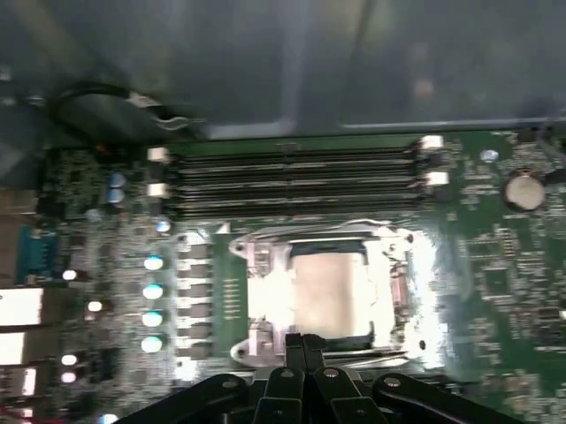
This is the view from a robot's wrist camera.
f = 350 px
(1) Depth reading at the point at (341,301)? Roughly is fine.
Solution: 180 mm
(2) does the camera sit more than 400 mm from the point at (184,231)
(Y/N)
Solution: N
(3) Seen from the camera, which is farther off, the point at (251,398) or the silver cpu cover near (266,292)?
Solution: The silver cpu cover near (266,292)
